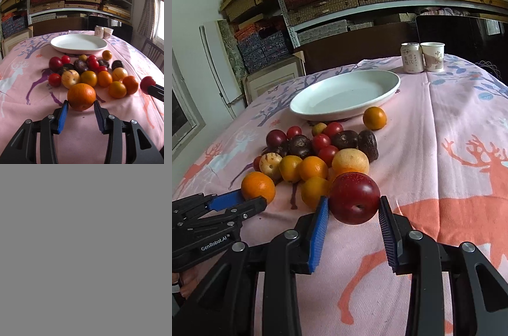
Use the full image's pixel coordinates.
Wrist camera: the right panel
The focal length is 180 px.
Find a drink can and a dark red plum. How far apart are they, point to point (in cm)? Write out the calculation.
Drink can: pixel (410, 58), depth ≈ 43.5 cm
Dark red plum: pixel (354, 197), depth ≈ 11.3 cm
Gap in the image plane ≈ 34.2 cm
Depth gap = 43.5 − 11.3 = 32.2 cm
Distance = √(gap in the image plane² + depth gap²) = √(34.2² + 32.2²) = 47.0 cm
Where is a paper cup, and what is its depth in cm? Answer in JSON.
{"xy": [433, 55], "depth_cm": 40.8}
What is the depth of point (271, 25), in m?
1.25
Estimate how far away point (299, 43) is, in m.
1.17
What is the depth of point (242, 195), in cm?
20.0
